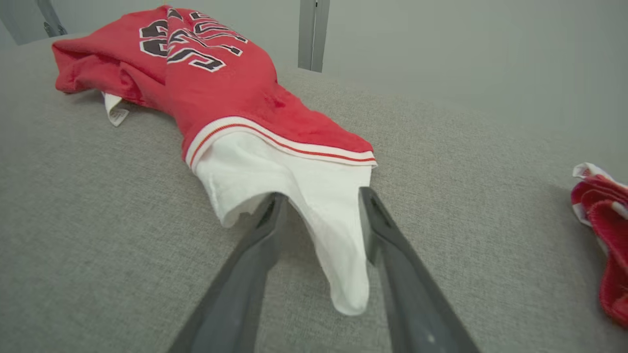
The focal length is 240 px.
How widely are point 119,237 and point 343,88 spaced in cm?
28.7

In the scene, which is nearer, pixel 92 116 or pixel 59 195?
pixel 59 195

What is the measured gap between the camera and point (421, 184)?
0.663ft

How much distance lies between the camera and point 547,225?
7.35 inches

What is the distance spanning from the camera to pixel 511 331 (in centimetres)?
13.2

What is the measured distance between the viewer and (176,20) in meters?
0.25

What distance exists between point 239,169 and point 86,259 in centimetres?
10.8

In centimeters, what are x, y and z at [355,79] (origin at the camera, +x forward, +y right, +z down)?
(66.0, 11.7, -26.4)

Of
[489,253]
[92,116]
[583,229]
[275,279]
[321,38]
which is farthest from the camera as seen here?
[321,38]

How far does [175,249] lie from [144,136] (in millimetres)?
124

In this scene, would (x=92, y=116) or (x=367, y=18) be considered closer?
(x=92, y=116)

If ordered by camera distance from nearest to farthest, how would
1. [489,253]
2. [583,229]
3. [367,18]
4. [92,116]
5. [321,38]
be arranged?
[489,253] < [583,229] < [92,116] < [367,18] < [321,38]

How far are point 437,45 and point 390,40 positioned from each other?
0.11 meters

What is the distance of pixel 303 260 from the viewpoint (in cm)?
14.9

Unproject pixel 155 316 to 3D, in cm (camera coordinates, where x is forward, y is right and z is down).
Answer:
(12.4, -8.3, 7.5)

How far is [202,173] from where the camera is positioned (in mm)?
150

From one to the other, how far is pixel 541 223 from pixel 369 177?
14.4 centimetres

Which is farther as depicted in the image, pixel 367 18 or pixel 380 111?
pixel 367 18

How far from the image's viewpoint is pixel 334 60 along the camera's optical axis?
648mm

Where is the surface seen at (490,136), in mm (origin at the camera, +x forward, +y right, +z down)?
(279, 209, -46)

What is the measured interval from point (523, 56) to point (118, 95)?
2.388 ft

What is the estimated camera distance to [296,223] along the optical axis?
16.6 centimetres

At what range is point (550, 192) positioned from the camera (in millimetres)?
215
